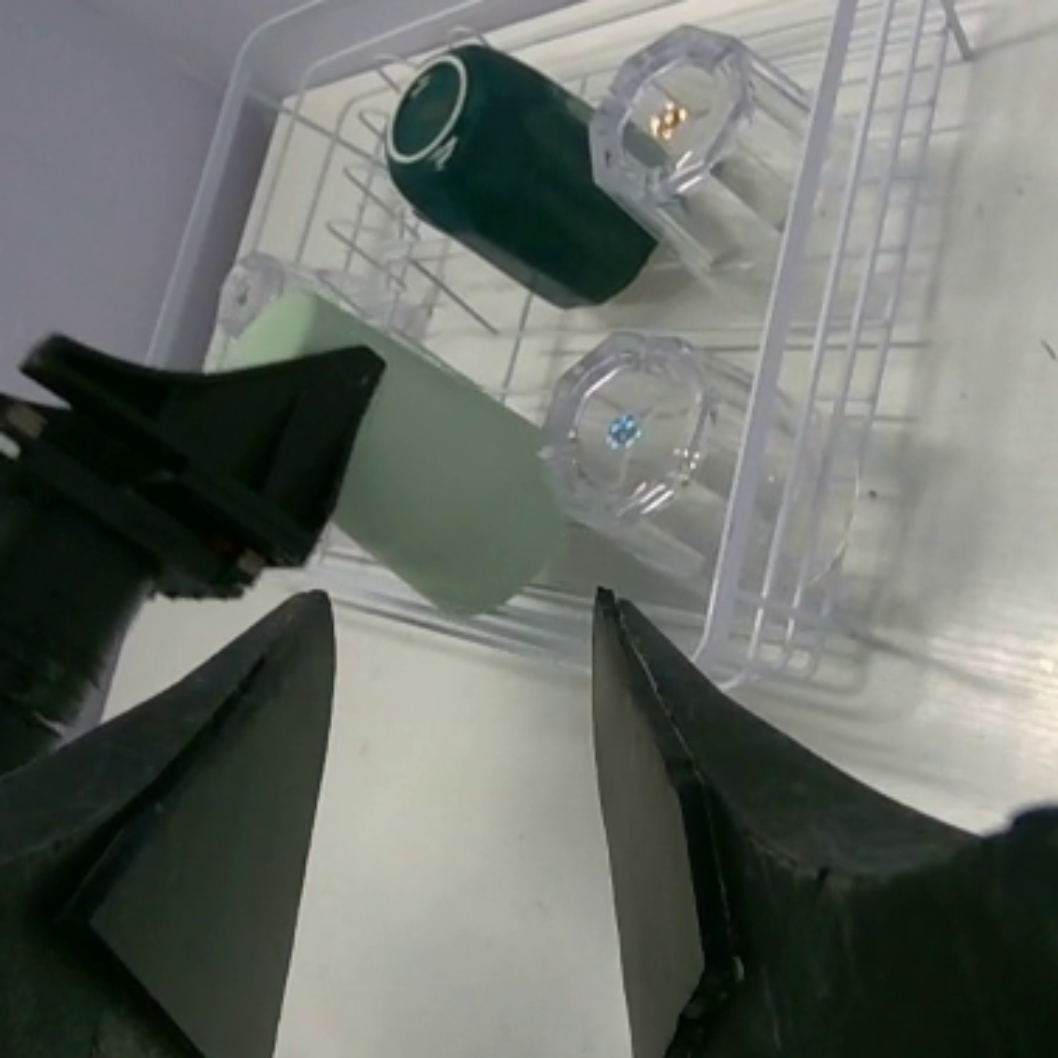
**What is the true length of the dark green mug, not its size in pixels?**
12.5 centimeters

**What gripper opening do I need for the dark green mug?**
7.4 centimeters

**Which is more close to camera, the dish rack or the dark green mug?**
the dish rack

